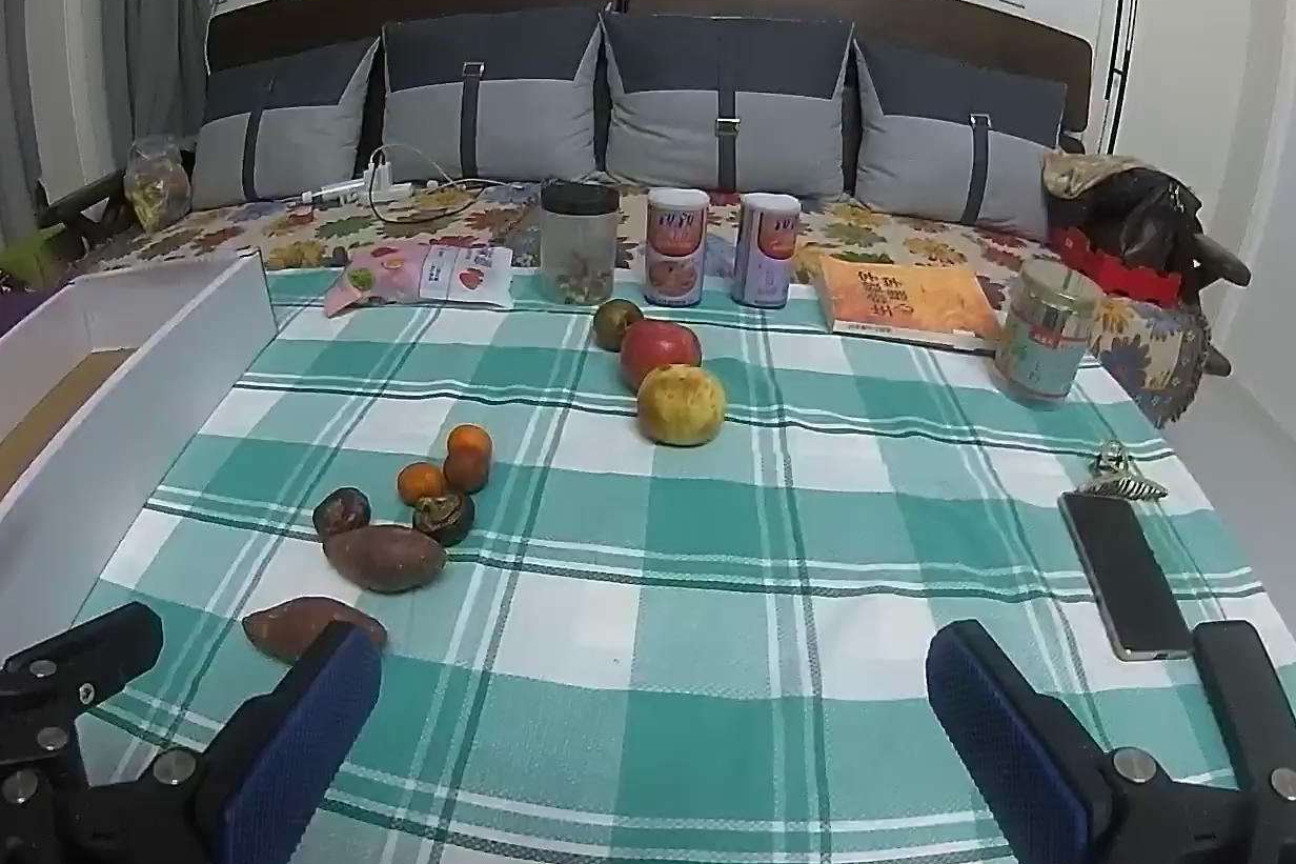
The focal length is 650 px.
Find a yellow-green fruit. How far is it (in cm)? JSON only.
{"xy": [683, 401], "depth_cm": 46.3}
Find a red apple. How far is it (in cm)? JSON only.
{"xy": [653, 344], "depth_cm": 51.8}
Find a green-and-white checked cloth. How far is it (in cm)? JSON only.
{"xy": [653, 795], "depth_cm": 26.9}
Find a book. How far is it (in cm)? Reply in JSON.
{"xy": [940, 305], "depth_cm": 66.9}
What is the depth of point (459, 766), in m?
0.273
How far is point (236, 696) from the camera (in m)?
0.286
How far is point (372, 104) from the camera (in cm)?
138.9
